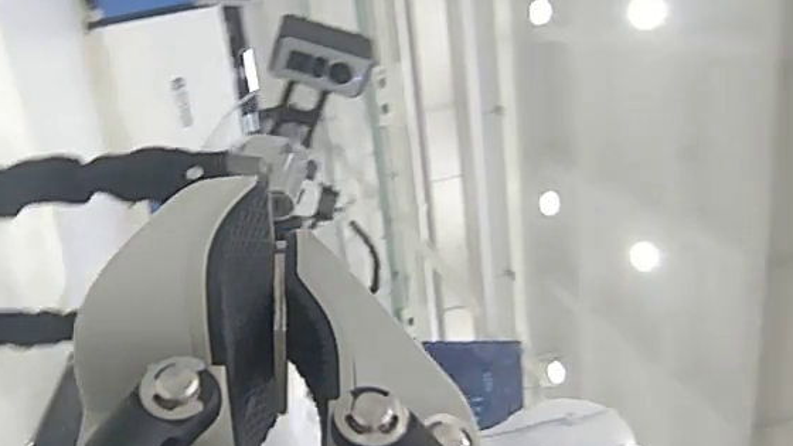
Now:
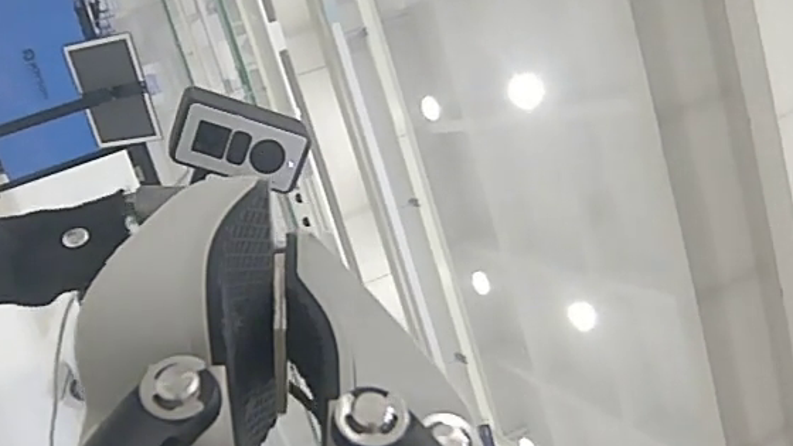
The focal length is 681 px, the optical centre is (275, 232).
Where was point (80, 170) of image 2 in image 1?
[172, 19]
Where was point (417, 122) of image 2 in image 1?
[520, 26]
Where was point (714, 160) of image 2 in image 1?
out of view
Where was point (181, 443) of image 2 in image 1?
on the gripper
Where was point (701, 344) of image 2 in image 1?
[757, 307]
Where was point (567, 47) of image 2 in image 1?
out of view
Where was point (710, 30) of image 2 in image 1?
out of view
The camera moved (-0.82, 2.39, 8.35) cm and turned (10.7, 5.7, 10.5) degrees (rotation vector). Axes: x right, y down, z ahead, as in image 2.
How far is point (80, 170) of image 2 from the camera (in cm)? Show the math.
In image 1: (172, 19)
Lens distortion: small
With the camera's turn undone = (172, 19) rotated by (-10.7, -5.7, -10.5) degrees = (81, 176)
Shift in y = 176 - 170 = 6 px, too small to triangulate
Depth ≈ 408.8 cm
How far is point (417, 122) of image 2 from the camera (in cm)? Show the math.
In image 1: (520, 26)
Lens distortion: small
With the camera's turn undone = (520, 26) rotated by (-10.7, -5.7, -10.5) degrees = (410, 130)
Shift in y = 130 - 122 = 8 px, too small to triangulate
Depth ≈ 546.3 cm
